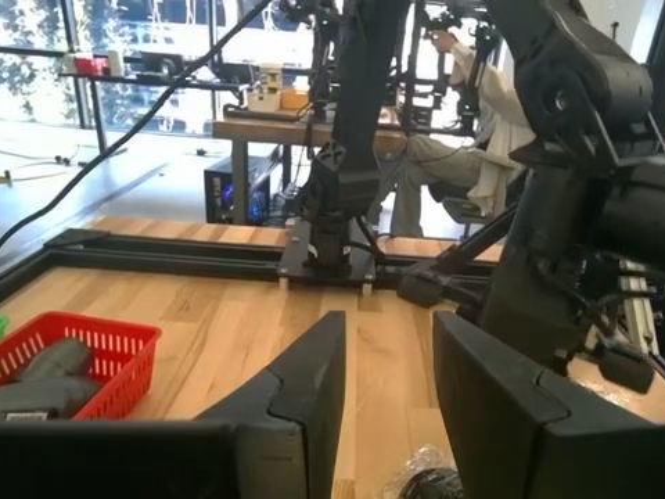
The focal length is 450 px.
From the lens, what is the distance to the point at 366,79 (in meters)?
0.470

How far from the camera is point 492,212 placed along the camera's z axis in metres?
2.041

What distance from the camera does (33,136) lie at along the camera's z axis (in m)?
4.317

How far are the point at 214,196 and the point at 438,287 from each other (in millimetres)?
2226

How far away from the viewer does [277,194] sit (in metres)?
2.841

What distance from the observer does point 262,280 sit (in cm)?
59.7

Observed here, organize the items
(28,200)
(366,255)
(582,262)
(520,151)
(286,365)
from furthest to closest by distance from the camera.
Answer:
(28,200), (366,255), (520,151), (582,262), (286,365)

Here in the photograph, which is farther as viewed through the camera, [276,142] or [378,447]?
[276,142]

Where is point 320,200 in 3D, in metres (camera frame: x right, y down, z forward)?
(-0.014, -0.059, 0.543)

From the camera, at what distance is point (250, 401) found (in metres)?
0.062

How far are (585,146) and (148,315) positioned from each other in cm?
45.7

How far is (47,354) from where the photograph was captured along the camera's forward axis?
1.220 ft

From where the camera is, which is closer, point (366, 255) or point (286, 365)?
point (286, 365)

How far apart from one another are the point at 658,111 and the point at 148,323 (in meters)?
0.611

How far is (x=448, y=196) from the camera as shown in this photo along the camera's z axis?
2.158 meters

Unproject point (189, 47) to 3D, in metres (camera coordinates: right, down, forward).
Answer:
(-1.222, -1.724, 3.892)

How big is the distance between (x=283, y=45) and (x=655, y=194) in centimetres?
384.2
